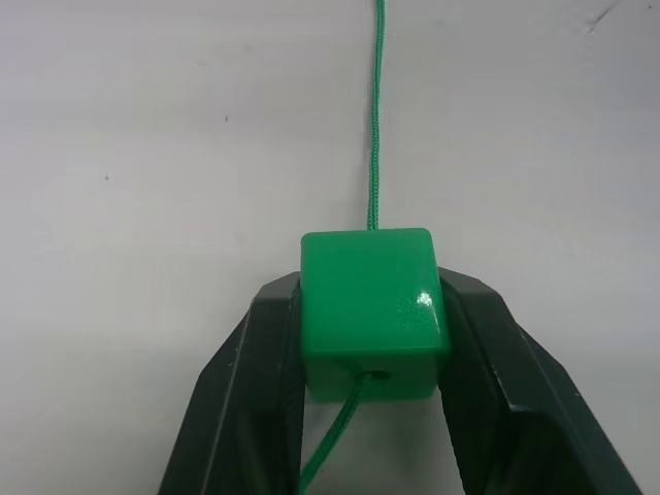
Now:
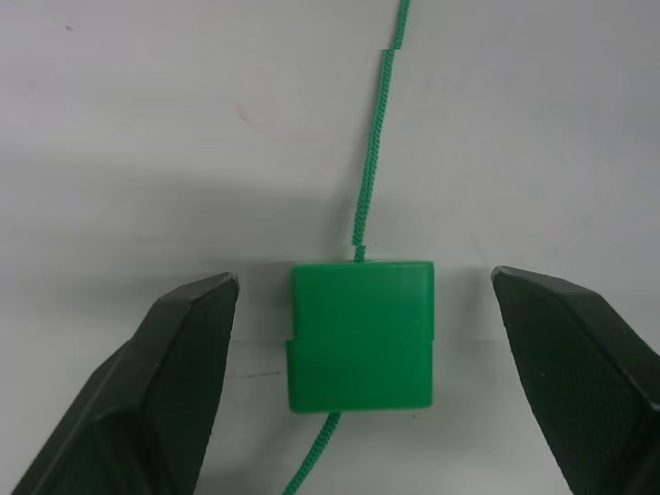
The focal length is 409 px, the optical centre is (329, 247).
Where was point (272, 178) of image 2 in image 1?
[282, 267]
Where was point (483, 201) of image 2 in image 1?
[490, 284]
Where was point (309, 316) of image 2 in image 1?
moved
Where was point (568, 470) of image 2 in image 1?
on the gripper
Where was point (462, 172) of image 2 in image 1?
[465, 257]
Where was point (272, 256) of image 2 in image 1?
hidden
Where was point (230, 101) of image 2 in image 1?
[250, 204]
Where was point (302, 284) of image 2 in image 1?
moved
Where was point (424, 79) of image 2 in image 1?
[421, 179]
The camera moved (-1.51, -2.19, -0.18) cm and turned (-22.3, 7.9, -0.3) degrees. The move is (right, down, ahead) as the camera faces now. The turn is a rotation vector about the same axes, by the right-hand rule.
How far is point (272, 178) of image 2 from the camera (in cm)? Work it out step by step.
Same point in image 1: (282, 267)
Lens distortion: small
With the camera's turn undone = (282, 267) rotated by (22.3, -7.9, 0.3) degrees = (218, 100)
Disparity in y = 100 - 178 = -78 px
Pixels from centre = 100 - 247 = -147 px
Depth = (focal length * move down - pixels from centre * move ahead) / disparity = (409 * (-2.19) - (-147) * (-0.18)) / (-78) = (-895.71 - 26.46) / (-78) = -922.17 / (-78) = 11.8 cm
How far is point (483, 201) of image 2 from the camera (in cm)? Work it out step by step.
Same point in image 1: (490, 284)
Lens distortion: small
With the camera's turn undone = (490, 284) rotated by (22.3, -7.9, 0.3) degrees = (433, 123)
Disparity in y = 123 - 201 = -78 px
Pixels from centre = 123 - 247 = -124 px
Depth = (focal length * move down - pixels from centre * move ahead) / disparity = (409 * (-2.19) - (-124) * (-0.18)) / (-78) = (-895.71 - 22.32) / (-78) = -918.03 / (-78) = 11.8 cm
